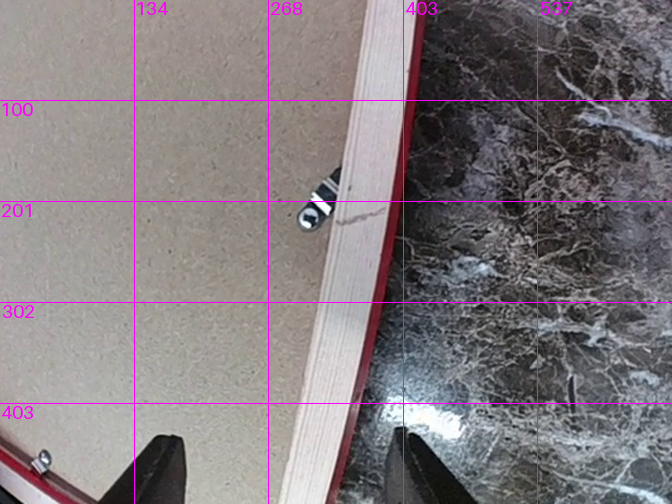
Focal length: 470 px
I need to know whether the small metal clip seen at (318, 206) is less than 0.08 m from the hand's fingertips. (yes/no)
no
